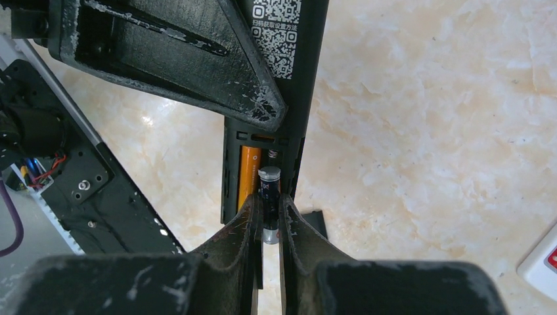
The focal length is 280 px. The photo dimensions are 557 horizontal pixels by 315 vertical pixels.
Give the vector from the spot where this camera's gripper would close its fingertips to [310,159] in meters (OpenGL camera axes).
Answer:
(0.042, 0.020, -0.196)

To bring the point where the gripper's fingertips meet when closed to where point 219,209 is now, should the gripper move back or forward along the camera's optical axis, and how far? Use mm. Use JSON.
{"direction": "forward", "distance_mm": 215}

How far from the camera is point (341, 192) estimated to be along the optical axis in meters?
0.344

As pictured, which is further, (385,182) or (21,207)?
(21,207)

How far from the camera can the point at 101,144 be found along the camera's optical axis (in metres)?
0.374

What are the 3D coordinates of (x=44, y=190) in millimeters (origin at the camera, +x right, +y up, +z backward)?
(-322, -43, -385)

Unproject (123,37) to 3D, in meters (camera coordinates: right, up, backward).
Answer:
(-0.058, 0.045, -0.105)

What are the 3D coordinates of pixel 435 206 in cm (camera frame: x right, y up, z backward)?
(18.5, -5.6, -33.3)

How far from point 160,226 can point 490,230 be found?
40.6 centimetres

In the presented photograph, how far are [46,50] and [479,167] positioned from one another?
0.562 metres

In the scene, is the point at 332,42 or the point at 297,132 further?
the point at 332,42

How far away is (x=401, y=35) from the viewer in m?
0.321

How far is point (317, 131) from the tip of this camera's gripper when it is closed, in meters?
0.206

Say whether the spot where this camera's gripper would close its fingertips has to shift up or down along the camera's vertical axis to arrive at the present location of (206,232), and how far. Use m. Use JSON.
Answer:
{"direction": "down", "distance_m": 0.075}

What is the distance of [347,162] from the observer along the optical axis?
1.117ft

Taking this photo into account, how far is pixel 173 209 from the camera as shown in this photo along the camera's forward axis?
14.60 inches

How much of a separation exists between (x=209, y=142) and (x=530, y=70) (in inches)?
14.80

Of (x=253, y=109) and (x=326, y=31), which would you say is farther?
(x=326, y=31)

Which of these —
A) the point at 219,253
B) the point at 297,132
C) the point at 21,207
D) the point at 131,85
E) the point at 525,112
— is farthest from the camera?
the point at 21,207

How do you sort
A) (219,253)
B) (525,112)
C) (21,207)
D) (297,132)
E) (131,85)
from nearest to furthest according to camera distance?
1. (219,253)
2. (131,85)
3. (297,132)
4. (525,112)
5. (21,207)

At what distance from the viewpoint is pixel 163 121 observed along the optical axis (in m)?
0.362

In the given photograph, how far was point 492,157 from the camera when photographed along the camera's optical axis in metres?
0.321

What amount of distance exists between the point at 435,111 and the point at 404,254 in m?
0.174

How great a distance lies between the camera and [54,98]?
369 mm

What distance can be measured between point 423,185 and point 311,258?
0.309m

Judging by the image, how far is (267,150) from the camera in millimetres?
137

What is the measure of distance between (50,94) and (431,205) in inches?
19.72
